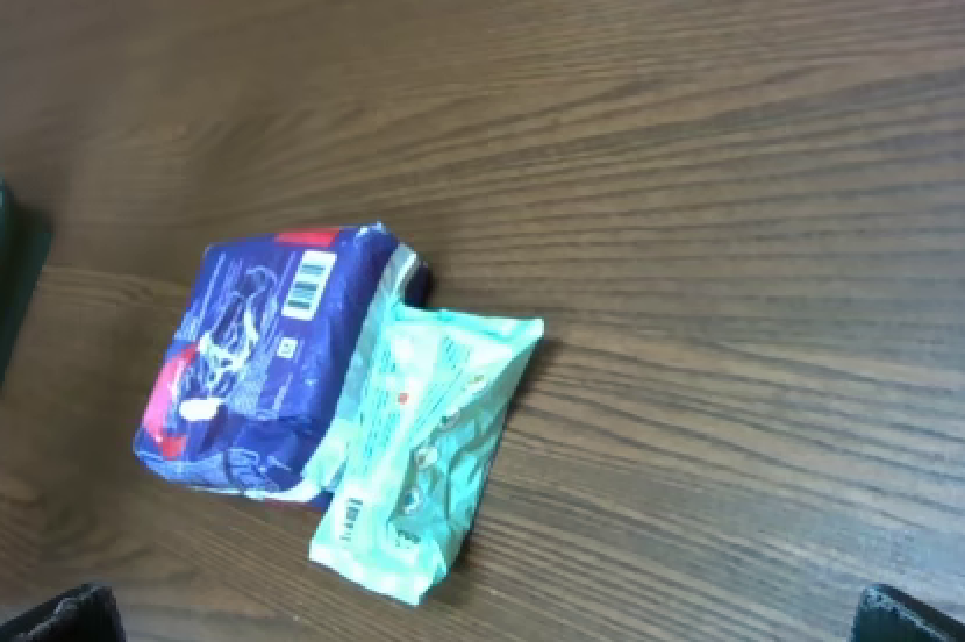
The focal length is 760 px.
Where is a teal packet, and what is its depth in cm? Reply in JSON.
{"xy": [449, 361], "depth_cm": 31.6}
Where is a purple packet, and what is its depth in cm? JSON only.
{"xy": [252, 403], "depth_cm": 33.6}
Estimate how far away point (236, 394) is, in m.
0.342
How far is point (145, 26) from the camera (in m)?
0.659
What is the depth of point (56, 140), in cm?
68.7
